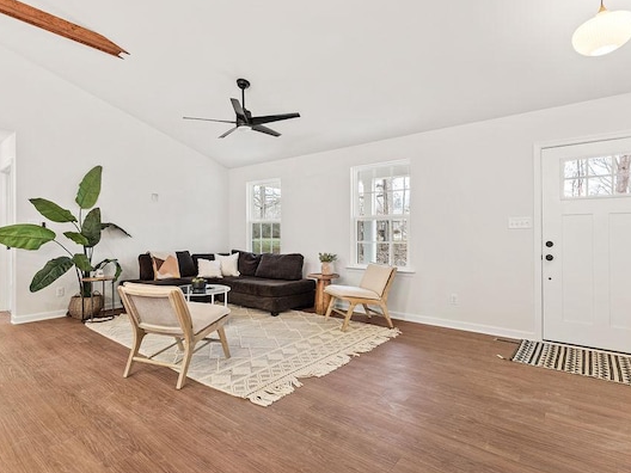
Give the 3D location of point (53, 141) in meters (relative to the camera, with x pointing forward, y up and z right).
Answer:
(4.75, 1.38, -3.82)

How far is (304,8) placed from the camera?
3.03 meters

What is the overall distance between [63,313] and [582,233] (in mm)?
6630

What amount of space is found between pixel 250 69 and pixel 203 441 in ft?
12.2

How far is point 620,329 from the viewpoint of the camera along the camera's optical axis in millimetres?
3608

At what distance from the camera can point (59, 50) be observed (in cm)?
423

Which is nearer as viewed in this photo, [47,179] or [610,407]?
[610,407]

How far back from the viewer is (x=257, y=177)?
666cm

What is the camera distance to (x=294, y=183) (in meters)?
6.10

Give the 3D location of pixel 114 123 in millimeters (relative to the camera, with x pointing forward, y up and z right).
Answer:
(5387, 1841, -3286)

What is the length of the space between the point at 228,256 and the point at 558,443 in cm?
513

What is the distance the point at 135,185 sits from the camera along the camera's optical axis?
5681mm

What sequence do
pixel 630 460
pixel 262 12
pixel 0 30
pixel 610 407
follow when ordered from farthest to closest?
pixel 0 30 → pixel 262 12 → pixel 610 407 → pixel 630 460

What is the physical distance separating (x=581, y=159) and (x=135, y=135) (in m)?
6.17

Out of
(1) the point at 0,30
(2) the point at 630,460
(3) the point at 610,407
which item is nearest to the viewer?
(2) the point at 630,460

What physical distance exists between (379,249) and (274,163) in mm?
2561

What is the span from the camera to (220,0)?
3.09 meters

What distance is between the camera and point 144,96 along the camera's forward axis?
16.4ft

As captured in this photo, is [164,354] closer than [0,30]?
Yes

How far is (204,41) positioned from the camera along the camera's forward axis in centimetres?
365

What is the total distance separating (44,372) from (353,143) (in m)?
4.61

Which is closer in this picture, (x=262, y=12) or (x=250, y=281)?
(x=262, y=12)

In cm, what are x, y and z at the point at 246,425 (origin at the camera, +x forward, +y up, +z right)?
(216, -118, -43)
